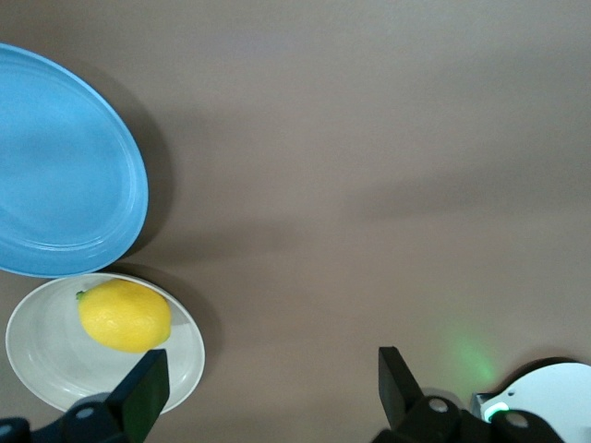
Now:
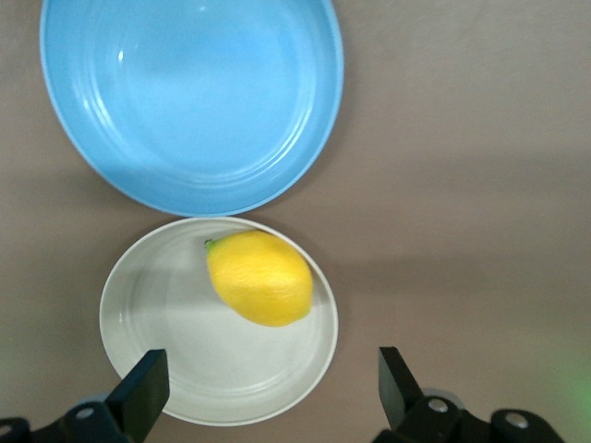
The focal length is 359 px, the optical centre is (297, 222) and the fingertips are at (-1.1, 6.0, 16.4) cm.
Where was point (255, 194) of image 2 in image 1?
[111, 250]
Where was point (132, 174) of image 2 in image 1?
[2, 251]
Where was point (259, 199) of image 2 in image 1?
[115, 255]
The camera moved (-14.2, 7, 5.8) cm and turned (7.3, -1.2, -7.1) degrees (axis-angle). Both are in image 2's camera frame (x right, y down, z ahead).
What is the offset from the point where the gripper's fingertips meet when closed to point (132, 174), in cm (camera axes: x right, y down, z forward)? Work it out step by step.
Match in image 1: (2, 251)
Lens distortion: small
Without the rotation = (2, 251) rotated by (-7.3, 1.2, 7.1) degrees = (7, 260)
Disparity in x = 7 - 132 = -125 px
Pixels from centre = 7 - 297 = -290 px
Depth = (focal length × move right - pixels from centre × move ahead) / disparity = (359 × (-14.2) - (-290) × 5.8) / (-125) = (-5097.8 - (-1682)) / (-125) = -3415.8 / (-125) = 27.3 cm
Right of the camera = (x - centre x) × depth / focal length = (132 - 297) × 27.3 / 359 = -12.5 cm
Down from the camera = (y - centre y) × depth / focal length = (174 - 222) × 27.3 / 359 = -3.7 cm
From the fingertips = (right, down, depth) - fingertips = (-12.5, -3.7, 27.3) - (-1.1, 6.0, 16.4) = (-11.4, -9.7, 10.9) cm
Is that point where the fingertips would close? no
